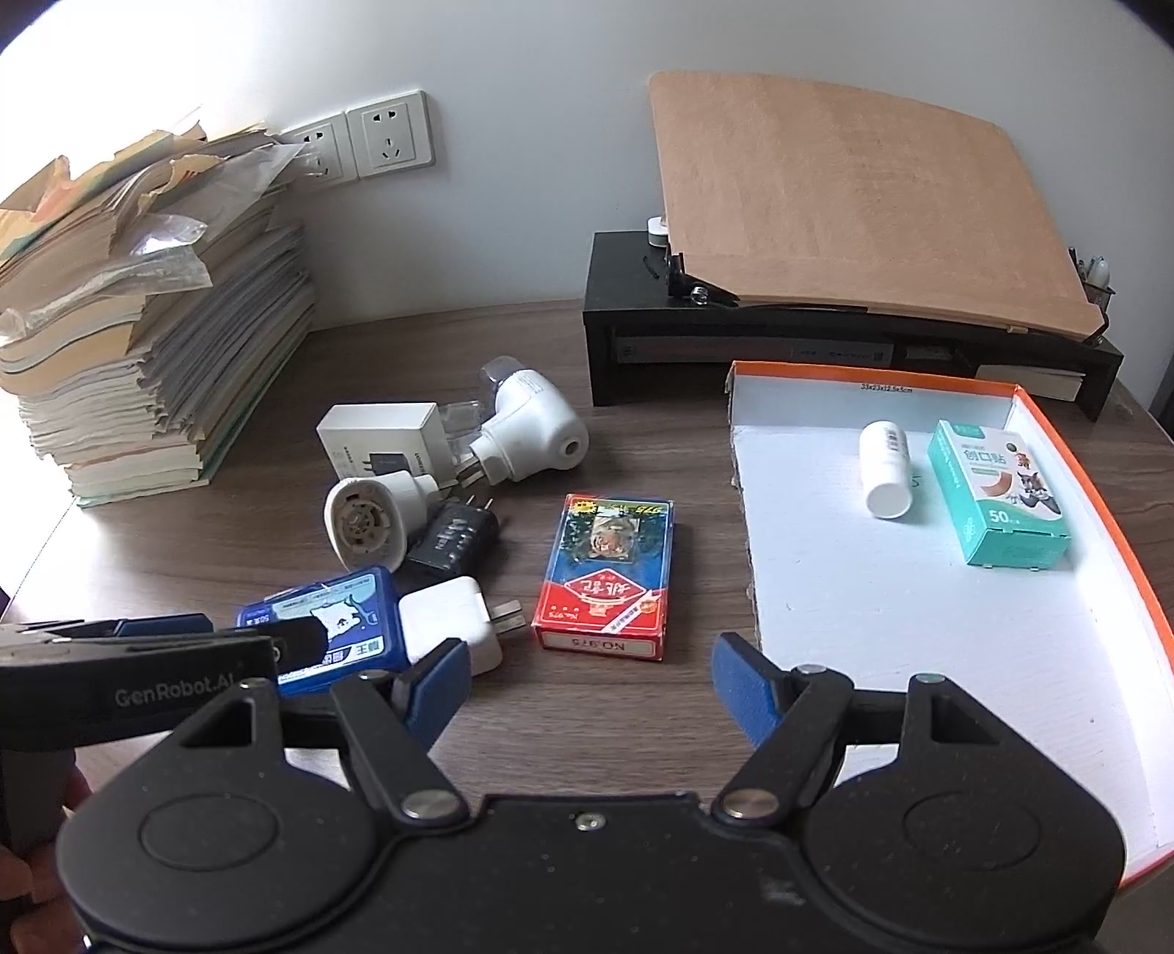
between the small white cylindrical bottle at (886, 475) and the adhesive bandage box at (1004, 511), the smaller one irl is the small white cylindrical bottle.
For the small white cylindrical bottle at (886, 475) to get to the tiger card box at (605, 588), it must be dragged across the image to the left.
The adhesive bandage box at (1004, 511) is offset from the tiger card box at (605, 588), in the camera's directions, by 22.1 cm right, 3.5 cm up and 1.2 cm back.
